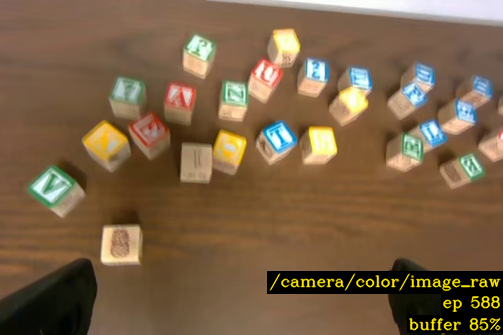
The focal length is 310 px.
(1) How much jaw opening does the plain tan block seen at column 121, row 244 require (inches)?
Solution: 1.3 inches.
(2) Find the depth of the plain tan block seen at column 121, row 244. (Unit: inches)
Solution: 10.1 inches.
